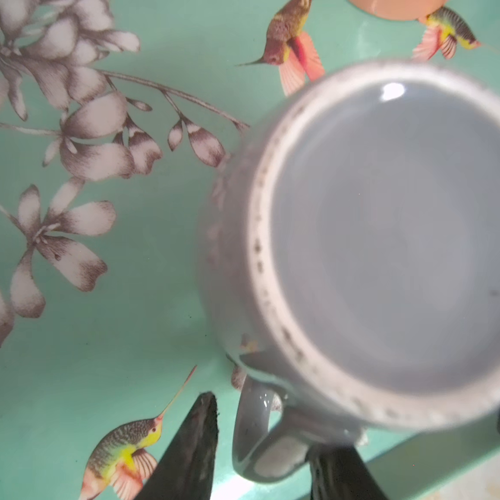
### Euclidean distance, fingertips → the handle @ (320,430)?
Roughly 0.037 m.

